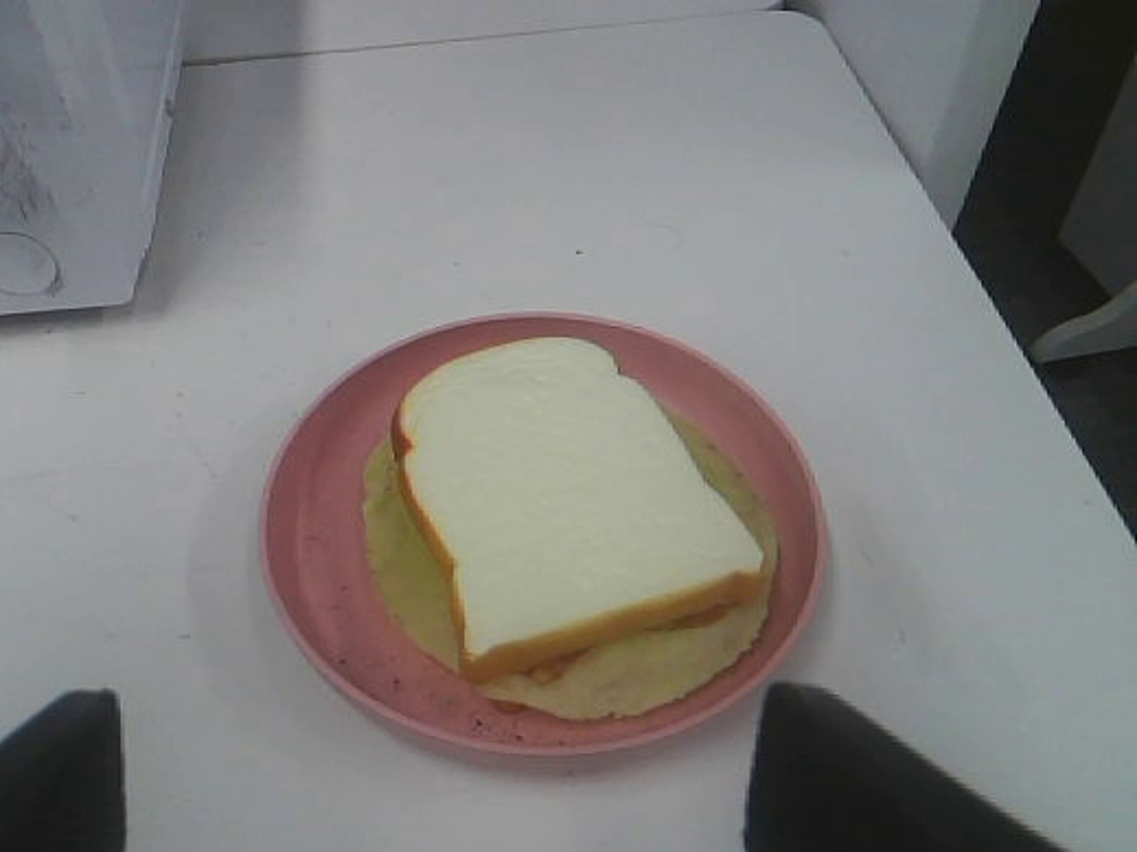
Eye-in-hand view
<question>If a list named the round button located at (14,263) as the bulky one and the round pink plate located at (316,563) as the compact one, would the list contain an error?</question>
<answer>Yes.</answer>
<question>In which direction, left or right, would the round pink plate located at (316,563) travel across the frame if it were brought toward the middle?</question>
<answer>Right.</answer>
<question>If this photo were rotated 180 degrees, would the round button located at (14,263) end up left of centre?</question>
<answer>No.</answer>
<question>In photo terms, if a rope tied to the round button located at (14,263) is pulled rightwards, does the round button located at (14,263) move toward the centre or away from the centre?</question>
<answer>Toward the centre.</answer>
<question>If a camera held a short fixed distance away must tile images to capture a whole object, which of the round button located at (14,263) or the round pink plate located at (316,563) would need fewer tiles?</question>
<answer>The round button.</answer>
